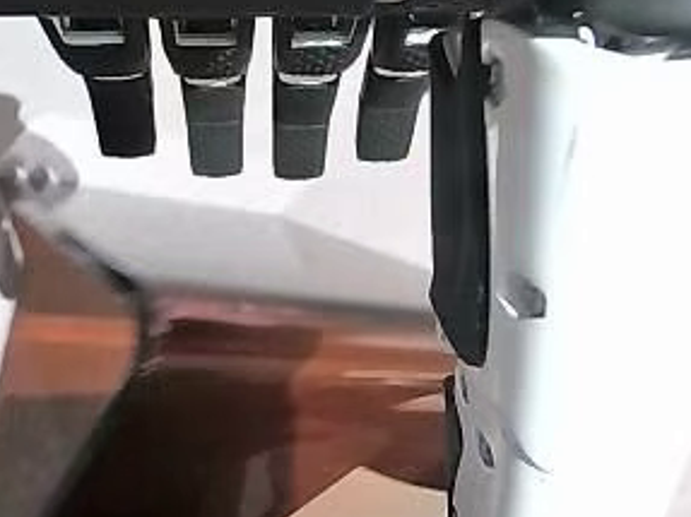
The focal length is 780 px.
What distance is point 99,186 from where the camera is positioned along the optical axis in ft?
2.069

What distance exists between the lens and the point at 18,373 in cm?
61.4

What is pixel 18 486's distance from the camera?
626mm

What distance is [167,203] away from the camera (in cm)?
66.5

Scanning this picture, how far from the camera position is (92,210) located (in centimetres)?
62.9
